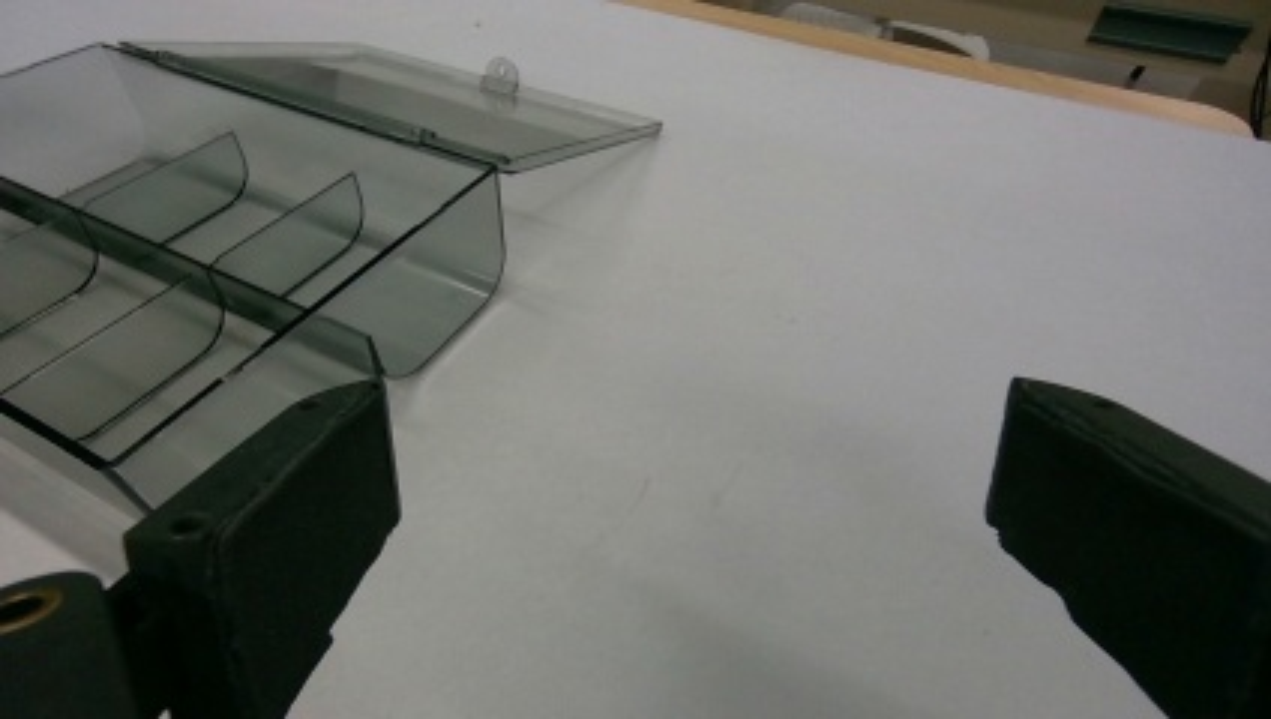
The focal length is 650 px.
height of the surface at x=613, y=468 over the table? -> 0.0 cm.
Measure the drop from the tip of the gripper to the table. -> 5.7 cm.
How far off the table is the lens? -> 14.3 cm.
